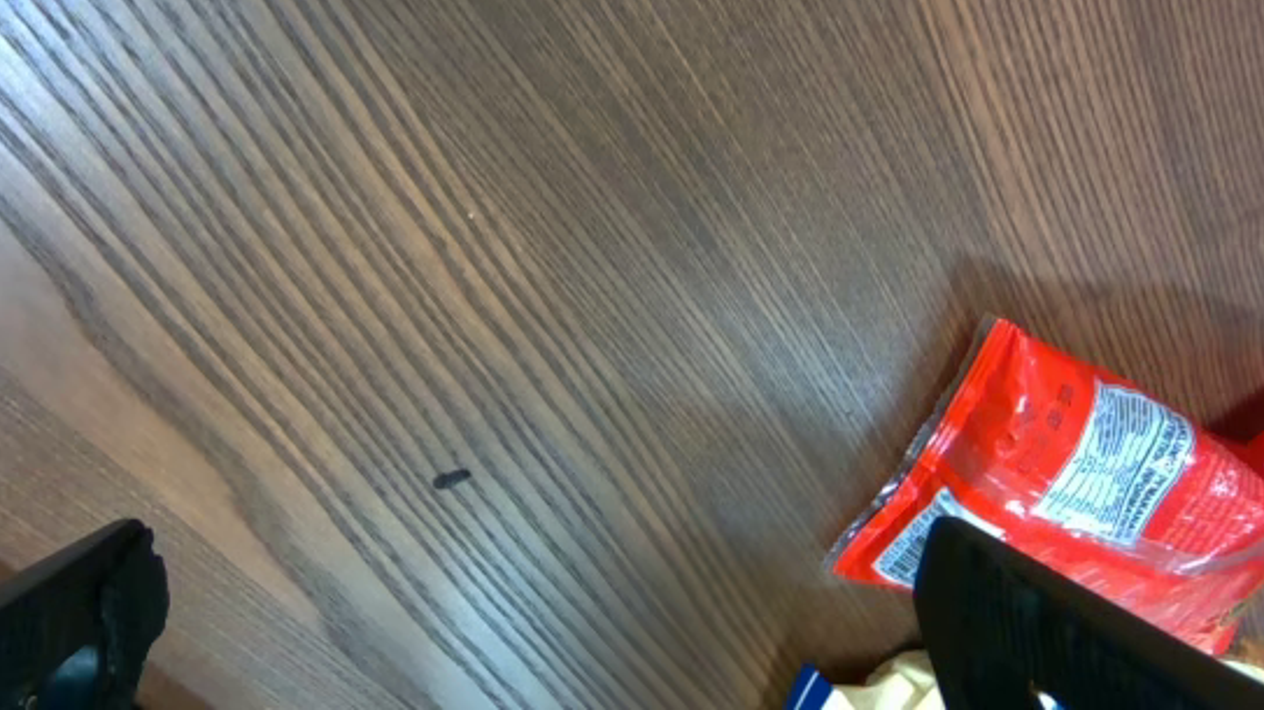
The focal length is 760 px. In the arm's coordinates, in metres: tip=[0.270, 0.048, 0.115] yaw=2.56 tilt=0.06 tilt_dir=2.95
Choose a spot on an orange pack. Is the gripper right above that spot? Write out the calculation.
Orange pack: pixel (1055, 455)
Going straight down, the gripper lands at: (515, 220)
Offset right in the image ≈ 0.171 m
Offset up in the image ≈ -0.075 m
Image right, in the arm's axes = (cos(yaw), sin(yaw)) = (cos(2.56), sin(2.56)) = (-0.836, 0.549)
Image up, in the arm's axes = (-sin(yaw), cos(yaw)) = (-0.549, -0.836)
Move = offset right × image right + offset up × image up = 0.171 × (-0.836, 0.549) + (-0.075) × (-0.549, -0.836) = (-0.102, 0.157) m
Goal = tip + move = (0.270, 0.048) + (-0.102, 0.157) = (0.168, 0.205) m
Length of the move = √((-0.102)² + 0.157²) = 0.187 m
Lined up (within 0.02 m)? 0.187 ≥ 0.02, so no
